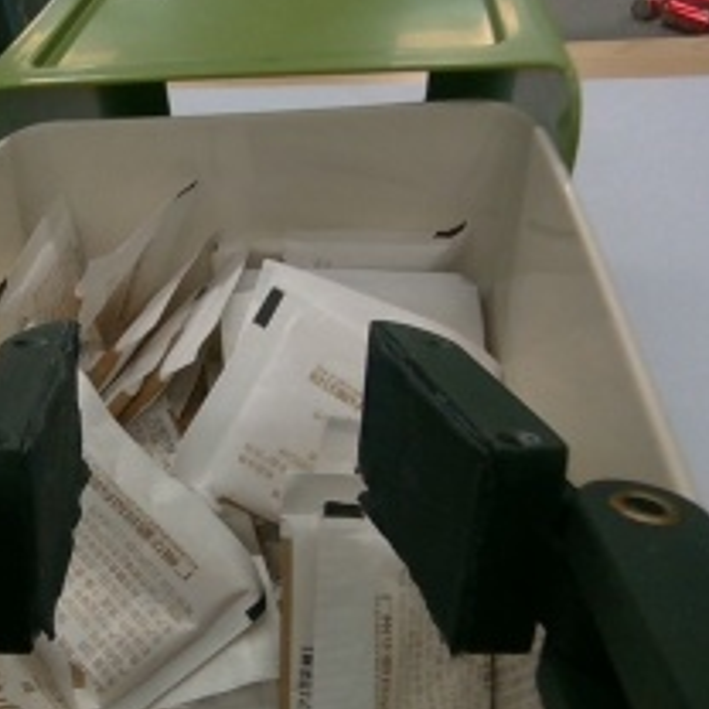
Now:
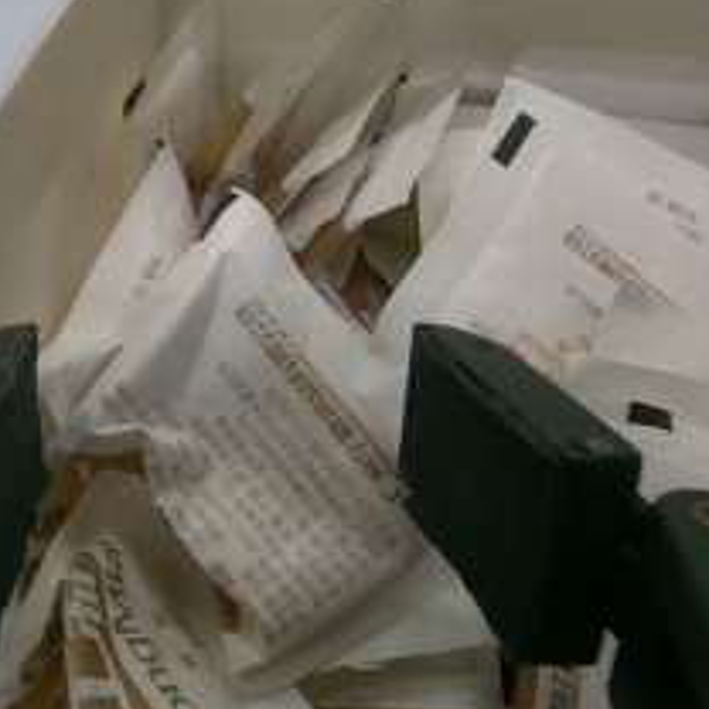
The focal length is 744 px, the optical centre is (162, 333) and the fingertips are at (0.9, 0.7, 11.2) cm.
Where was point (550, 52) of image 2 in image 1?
[304, 233]
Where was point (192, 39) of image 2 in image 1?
[48, 234]
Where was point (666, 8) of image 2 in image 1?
[381, 195]
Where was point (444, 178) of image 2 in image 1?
[232, 333]
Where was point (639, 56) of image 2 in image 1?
[371, 227]
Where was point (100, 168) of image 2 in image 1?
out of view
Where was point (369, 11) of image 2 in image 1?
[172, 212]
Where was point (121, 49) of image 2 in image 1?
out of view
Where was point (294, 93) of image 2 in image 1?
[119, 279]
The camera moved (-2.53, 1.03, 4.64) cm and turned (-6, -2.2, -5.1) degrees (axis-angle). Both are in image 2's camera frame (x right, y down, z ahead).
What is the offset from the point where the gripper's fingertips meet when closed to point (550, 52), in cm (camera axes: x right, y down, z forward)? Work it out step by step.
In image 1: (304, 233)
Lens distortion: small
With the camera's turn undone = (304, 233) rotated by (6, 2.2, 5.1) degrees = (349, 166)
Parallax in x = 349 - 550 = -201 px
Pixels from centre = 349 - 162 = 187 px
Depth = (focal length · move right - pixels from centre · move ahead) / parallax = (744 · (-2.53) - 187 · 4.64) / (-201) = (-1882.32 - 867.68) / (-201) = -2750 / (-201) = 13.7 cm
Right of the camera = (x - centre x) · depth / focal length = (550 - 162) · 13.7 / 744 = 7.1 cm
Down from the camera = (y - centre y) · depth / focal length = (52 - 333) · 13.7 / 744 = -5.2 cm
Offset = (right, down, depth) - fingertips = (7.1, -5.2, 13.7) - (0.9, 0.7, 11.2) = (6.2, -5.9, 2.5) cm
Between the fingers? no
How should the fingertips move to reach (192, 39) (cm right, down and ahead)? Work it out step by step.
In image 1: (48, 234)
Lens distortion: small
With the camera's turn undone = (48, 234) rotated by (6, 2.2, 5.1) degrees = (88, 145)
Parallax in y = 145 - 39 = 106 px
Pixels from centre = 145 - 333 = -188 px
Depth = (focal length · move down - pixels from centre · move ahead) / parallax = (744 · 1.03 - (-188) · 4.64) / 106 = (766.32 - (-872.32)) / 106 = 1638.64 / 106 = 15.5 cm
Right of the camera = (x - centre x) · depth / focal length = (192 - 162) · 15.5 / 744 = 0.6 cm
Down from the camera = (y - centre y) · depth / focal length = (39 - 333) · 15.5 / 744 = -6.1 cm
Offset = (right, down, depth) - fingertips = (0.6, -6.1, 15.5) - (0.9, 0.7, 11.2) = (-0.3, -6.8, 4.3) cm
Between the fingers? no
